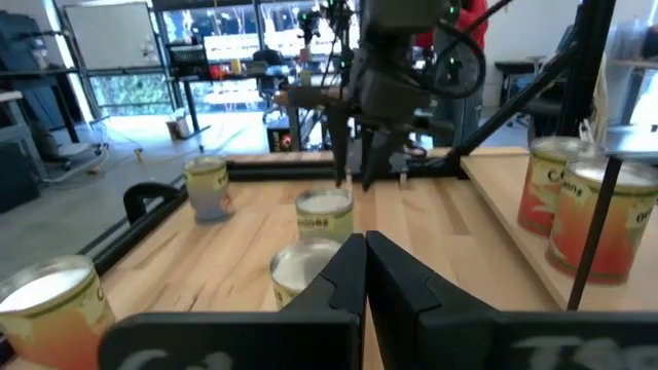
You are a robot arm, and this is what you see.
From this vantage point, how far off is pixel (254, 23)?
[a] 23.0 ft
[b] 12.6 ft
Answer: [b] 12.6 ft
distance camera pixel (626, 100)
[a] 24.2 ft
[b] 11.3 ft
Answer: [b] 11.3 ft
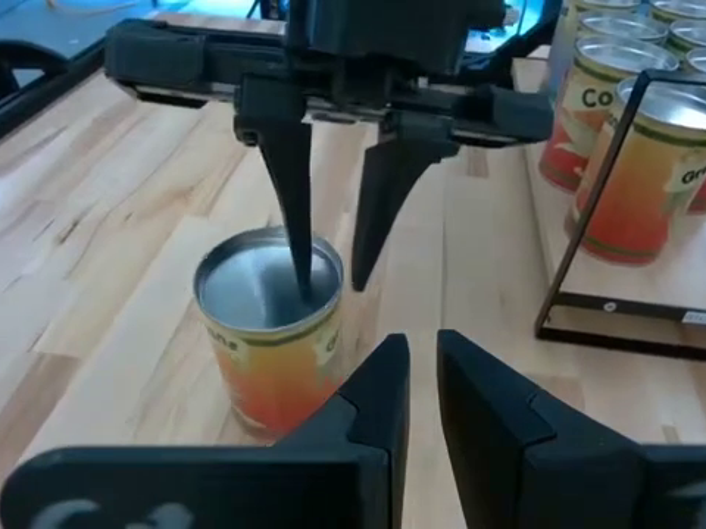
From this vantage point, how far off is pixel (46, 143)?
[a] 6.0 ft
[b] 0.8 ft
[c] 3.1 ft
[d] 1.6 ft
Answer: [d] 1.6 ft
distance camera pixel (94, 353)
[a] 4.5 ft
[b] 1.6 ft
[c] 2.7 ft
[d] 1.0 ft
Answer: [d] 1.0 ft
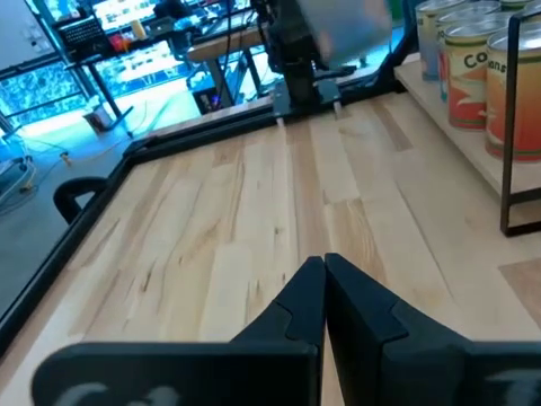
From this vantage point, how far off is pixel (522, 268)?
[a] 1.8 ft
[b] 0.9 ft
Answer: [b] 0.9 ft
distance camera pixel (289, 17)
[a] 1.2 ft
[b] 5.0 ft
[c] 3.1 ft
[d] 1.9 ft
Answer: [d] 1.9 ft
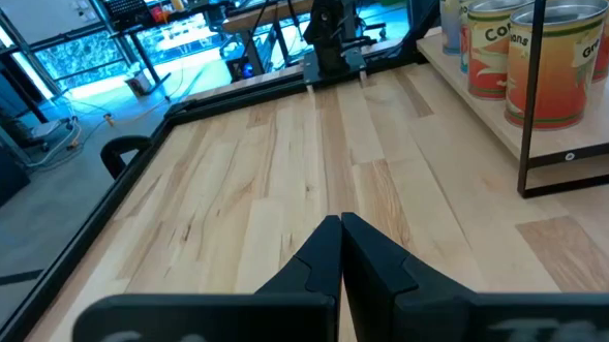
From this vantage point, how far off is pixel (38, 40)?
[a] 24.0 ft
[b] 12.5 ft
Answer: [b] 12.5 ft
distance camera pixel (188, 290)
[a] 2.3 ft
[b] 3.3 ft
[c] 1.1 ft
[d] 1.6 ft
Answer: [c] 1.1 ft
